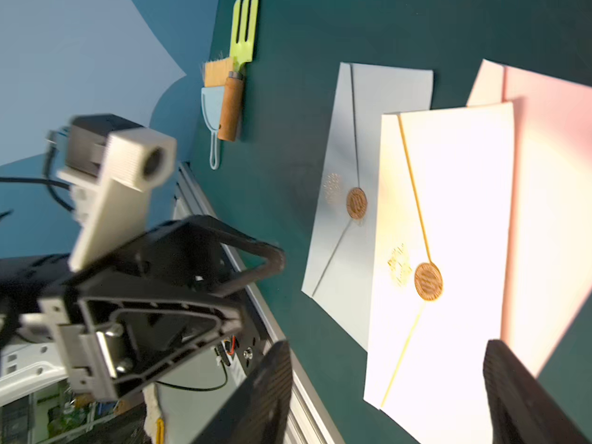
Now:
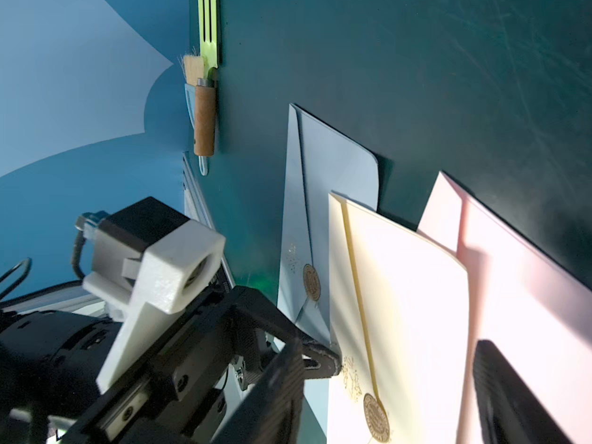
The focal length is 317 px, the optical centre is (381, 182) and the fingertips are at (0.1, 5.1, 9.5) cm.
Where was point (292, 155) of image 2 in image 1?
[341, 102]
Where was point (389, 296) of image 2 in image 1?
[443, 166]
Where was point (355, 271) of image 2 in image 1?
[409, 163]
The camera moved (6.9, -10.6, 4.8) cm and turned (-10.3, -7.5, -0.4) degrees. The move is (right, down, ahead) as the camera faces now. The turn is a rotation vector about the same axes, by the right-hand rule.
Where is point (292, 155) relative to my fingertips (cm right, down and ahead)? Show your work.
Match in image 1: (341, 102)
Lens distortion: small
With the camera's turn undone = (341, 102) rotated by (10.3, 7.5, 0.4) degrees = (382, 39)
Parallax in y = 39 − 155 = -116 px
Pixels from centre = 39 − 182 = -143 px
Depth = (focal length × move down − pixels from centre × move ahead) / parallax = (317 × (-10.6) − (-143) × 4.8) / (-116) = (-3360.2 − (-686.4)) / (-116) = -2673.8 / (-116) = 23.1 cm
Right of the camera ≈ -6.4 cm
Down from the camera ≈ -1.8 cm
From the fingertips = (right, down, depth) − fingertips = (-6.4, -1.8, 23.1) − (0.1, 5.1, 9.5) = (-6.5, -6.9, 13.6) cm
Between the fingers? no
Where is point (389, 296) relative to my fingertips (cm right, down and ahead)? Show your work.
Match in image 1: (443, 166)
Lens distortion: small
With the camera's turn undone = (443, 166) rotated by (10.3, 7.5, 0.4) degrees = (490, 107)
Parallax in y = 107 − 296 = -189 px
Pixels from centre = 107 − 182 = -75 px
Depth = (focal length × move down − pixels from centre × move ahead) / parallax = (317 × (-10.6) − (-75) × 4.8) / (-189) = (-3360.2 − (-360)) / (-189) = -3000.2 / (-189) = 15.9 cm
Right of the camera ≈ 0.4 cm
Down from the camera ≈ 5.3 cm
From the fingertips = (right, down, depth) − fingertips = (0.4, 5.3, 15.9) − (0.1, 5.1, 9.5) = (0.3, 0.2, 6.4) cm
Between the fingers? no
